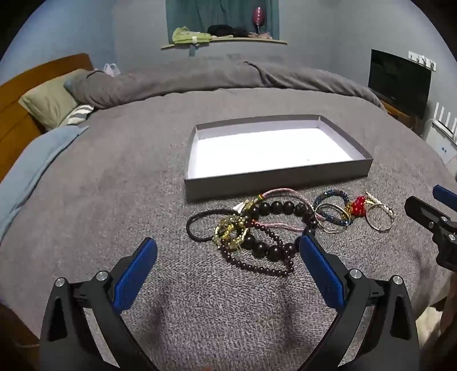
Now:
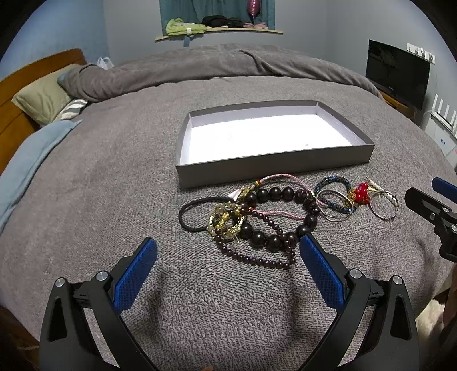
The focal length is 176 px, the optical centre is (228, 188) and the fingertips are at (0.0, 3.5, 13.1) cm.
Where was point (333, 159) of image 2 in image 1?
[333, 173]
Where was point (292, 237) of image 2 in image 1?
[291, 248]
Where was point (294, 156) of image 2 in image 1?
[295, 172]
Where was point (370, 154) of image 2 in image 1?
[369, 168]
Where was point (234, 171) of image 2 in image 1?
[238, 185]
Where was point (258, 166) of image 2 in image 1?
[261, 181]
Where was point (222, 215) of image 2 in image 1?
[227, 226]
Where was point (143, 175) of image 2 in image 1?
[152, 186]
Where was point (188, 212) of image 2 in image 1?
[195, 223]
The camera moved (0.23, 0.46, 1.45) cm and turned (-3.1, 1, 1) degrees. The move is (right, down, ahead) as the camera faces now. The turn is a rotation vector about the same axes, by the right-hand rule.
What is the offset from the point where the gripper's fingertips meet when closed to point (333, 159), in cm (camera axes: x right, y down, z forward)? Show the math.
In image 1: (333, 173)
Lens distortion: too large to triangulate
Depth by eye ≈ 20.4 cm
Right of the camera ≈ 14.2 cm
Down from the camera ≈ -3.9 cm
Offset = (right, down, depth) − fingertips = (14.2, -3.9, 20.4) − (0.0, 3.5, 13.1) = (14.2, -7.4, 7.3) cm
Between the fingers? no
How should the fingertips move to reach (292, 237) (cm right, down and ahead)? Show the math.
In image 1: (291, 248)
Lens distortion: small
With the camera's turn undone = (291, 248) rotated by (3.1, -1, -1) degrees = (287, 236)
Shift in x = 287 − 292 = -5 px, too small to triangulate
Depth by eye ≈ 14.4 cm
Right of the camera ≈ 5.6 cm
Down from the camera ≈ 4.3 cm
Offset = (right, down, depth) − fingertips = (5.6, 4.3, 14.4) − (0.0, 3.5, 13.1) = (5.6, 0.8, 1.3) cm
Between the fingers? no
